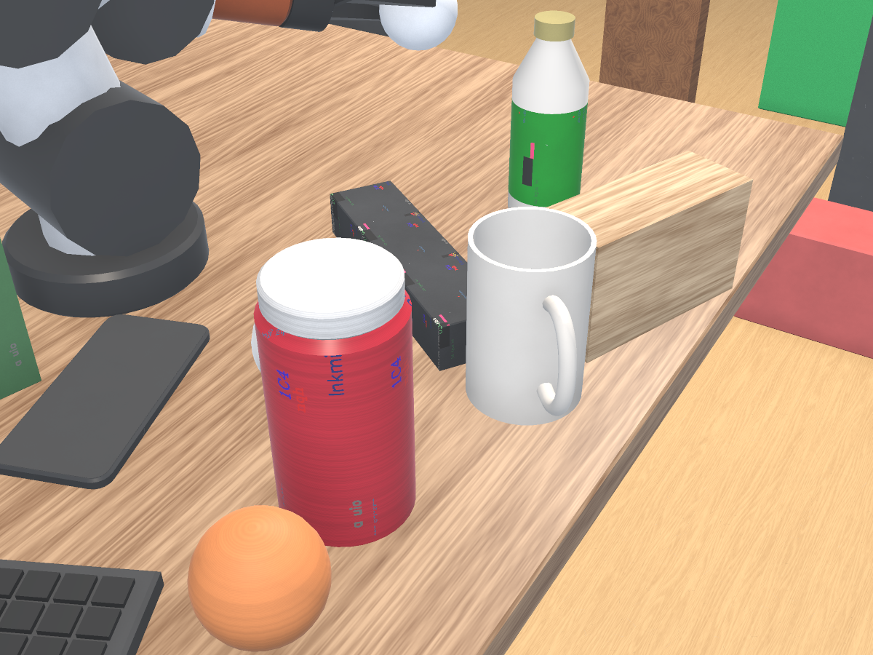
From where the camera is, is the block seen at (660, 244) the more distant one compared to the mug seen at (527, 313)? Yes
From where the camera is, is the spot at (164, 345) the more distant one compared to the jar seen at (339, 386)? Yes
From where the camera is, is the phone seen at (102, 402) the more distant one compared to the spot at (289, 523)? Yes
